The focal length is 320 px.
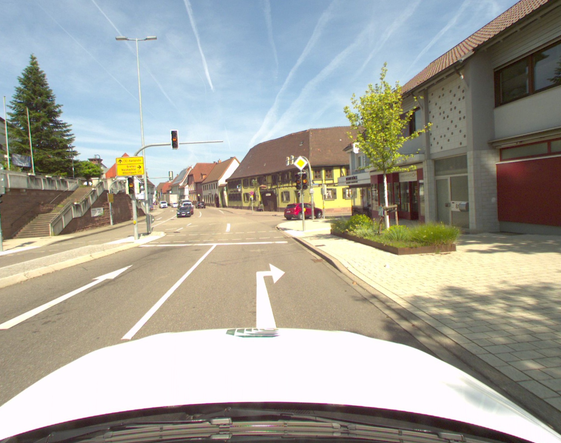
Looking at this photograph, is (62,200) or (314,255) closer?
(314,255)

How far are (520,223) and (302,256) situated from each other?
278 inches

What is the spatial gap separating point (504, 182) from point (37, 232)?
91.8ft

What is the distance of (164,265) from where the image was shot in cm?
877

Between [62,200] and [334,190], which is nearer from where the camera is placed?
[62,200]

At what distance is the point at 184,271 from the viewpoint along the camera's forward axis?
7756mm

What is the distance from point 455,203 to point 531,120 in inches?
146

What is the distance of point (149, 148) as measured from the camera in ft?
56.4

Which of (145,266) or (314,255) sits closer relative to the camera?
(145,266)

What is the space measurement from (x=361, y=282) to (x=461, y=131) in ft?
28.2

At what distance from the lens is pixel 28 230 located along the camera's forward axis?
2255cm

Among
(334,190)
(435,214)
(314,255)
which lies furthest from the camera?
(334,190)

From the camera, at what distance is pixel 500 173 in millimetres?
11541

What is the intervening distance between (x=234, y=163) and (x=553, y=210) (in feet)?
223

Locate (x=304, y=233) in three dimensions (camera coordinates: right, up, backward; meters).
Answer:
(1.13, -0.58, -17.32)

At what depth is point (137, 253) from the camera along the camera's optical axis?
11.4 metres

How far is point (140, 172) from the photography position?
16561mm

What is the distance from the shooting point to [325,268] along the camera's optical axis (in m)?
7.97

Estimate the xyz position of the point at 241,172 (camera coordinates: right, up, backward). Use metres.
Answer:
(-7.75, 9.14, -60.73)

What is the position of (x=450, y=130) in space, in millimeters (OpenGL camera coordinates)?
(6375, 3442, -12904)

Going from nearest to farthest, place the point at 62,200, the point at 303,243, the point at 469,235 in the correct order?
the point at 469,235
the point at 303,243
the point at 62,200

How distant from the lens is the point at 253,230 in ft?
70.6

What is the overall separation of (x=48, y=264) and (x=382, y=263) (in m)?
8.74
